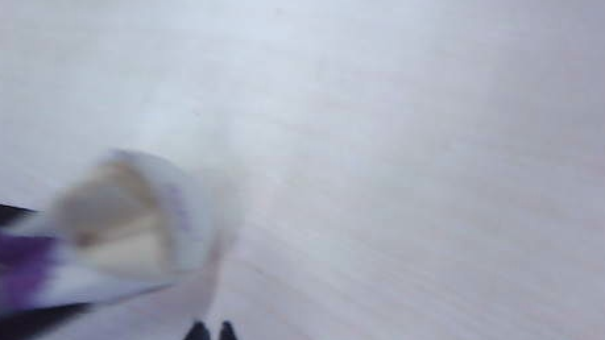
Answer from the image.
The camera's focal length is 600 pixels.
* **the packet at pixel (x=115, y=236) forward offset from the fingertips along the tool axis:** 78 millimeters
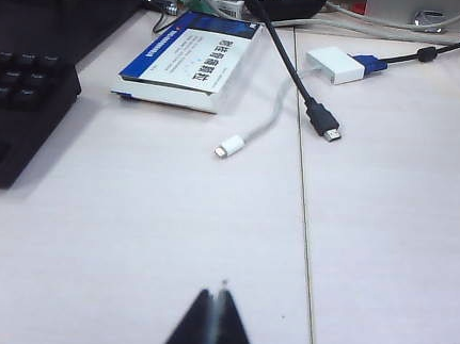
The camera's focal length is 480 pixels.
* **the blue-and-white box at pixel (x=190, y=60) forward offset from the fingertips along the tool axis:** 374 millimeters
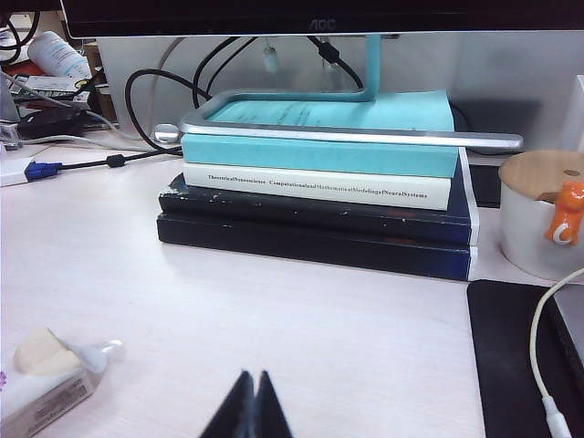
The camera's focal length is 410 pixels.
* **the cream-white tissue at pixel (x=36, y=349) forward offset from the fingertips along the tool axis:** 113 millimeters
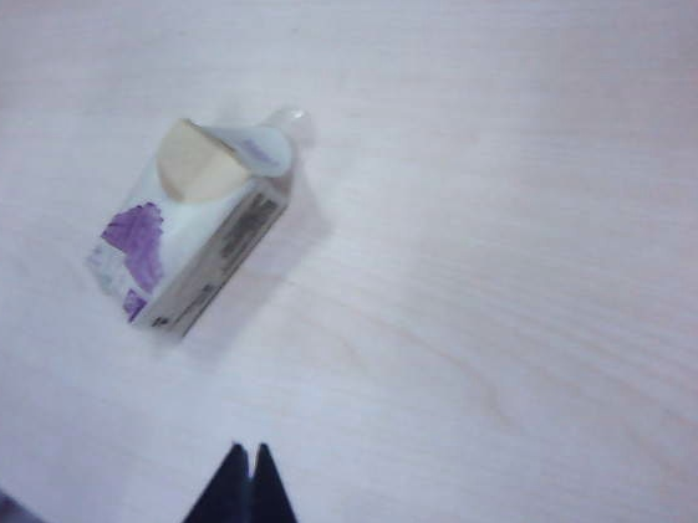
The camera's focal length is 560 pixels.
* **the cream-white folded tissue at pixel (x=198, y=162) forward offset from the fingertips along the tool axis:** 138 millimeters
